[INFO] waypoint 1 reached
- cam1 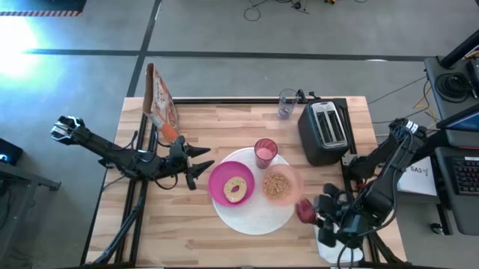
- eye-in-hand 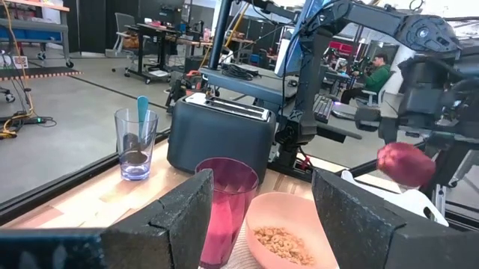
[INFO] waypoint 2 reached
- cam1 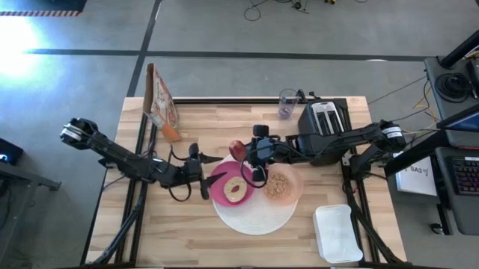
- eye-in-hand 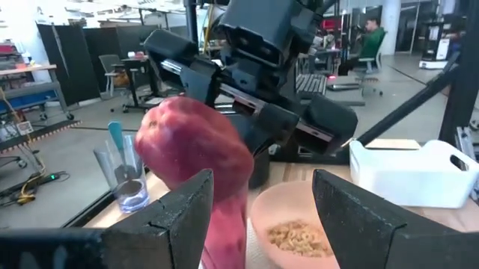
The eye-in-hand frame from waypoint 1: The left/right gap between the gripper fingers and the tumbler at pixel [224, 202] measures 3.3 cm left.
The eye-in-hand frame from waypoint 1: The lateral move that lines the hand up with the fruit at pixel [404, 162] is 22.1 cm right.
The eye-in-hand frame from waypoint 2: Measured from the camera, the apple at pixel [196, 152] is 13.9 cm away.
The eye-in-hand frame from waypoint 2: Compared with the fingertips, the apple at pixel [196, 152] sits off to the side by 3.6 cm left.
